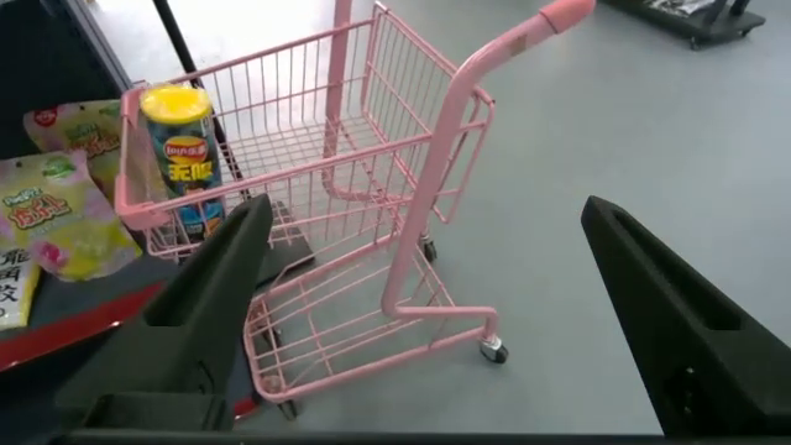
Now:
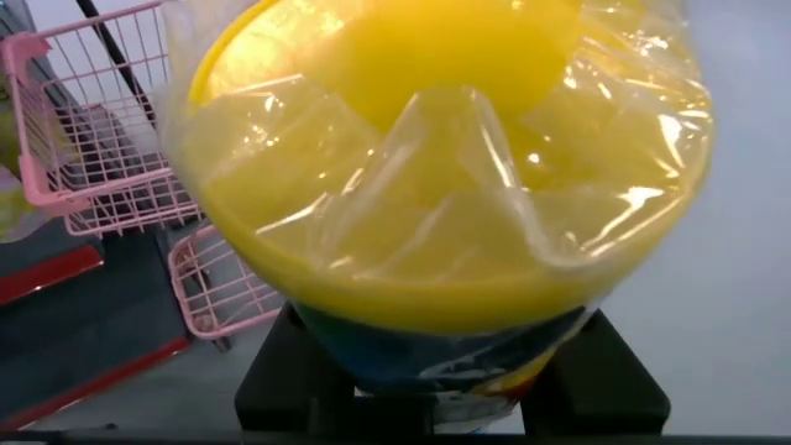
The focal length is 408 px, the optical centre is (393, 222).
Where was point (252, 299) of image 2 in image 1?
[321, 357]
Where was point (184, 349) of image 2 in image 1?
[251, 412]
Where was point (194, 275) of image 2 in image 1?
[265, 332]
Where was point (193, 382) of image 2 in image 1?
out of view
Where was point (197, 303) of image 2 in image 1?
[266, 361]
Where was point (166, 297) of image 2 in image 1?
[236, 353]
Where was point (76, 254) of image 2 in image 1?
[154, 287]
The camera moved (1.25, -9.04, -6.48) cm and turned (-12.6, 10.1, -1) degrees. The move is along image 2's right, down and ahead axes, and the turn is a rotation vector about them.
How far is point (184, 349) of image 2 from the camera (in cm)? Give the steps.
In image 1: (251, 412)
Lens distortion: small
Corrected for the turn = (251, 412) rotated by (12.6, -10.1, 1) degrees = (176, 319)
Shift in y = 319 - 349 = -30 px
Pixels from centre = 319 - 222 = 97 px
Depth = (focal length · move down - pixels from centre · move ahead) / shift = (408 · (-9.04) - 97 · (-6.48)) / (-30) = (-3688.32 - (-628.56)) / (-30) = -3059.76 / (-30) = 102.0 cm
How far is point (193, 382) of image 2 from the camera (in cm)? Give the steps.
In image 1: out of view, so can't triangulate
Depth by eye ≈ 103.6 cm
